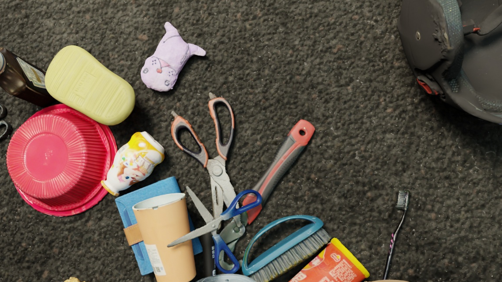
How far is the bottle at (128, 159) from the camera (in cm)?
64.1
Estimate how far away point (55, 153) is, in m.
0.623
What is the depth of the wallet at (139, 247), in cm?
64.2
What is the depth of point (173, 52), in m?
0.645
